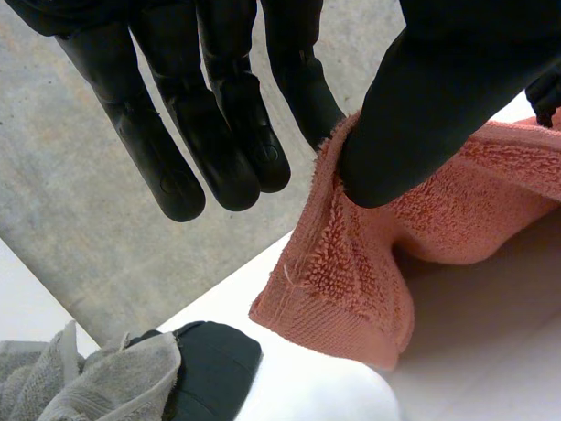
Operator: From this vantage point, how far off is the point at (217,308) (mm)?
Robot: The depth is 626mm.
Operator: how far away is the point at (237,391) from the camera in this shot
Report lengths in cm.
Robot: Roughly 36.2cm.
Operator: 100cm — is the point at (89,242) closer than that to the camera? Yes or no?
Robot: yes
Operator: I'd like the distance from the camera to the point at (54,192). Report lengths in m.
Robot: 0.647m or so.
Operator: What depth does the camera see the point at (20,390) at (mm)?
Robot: Its depth is about 321mm.
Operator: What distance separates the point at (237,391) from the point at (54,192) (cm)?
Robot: About 51.3cm apart.
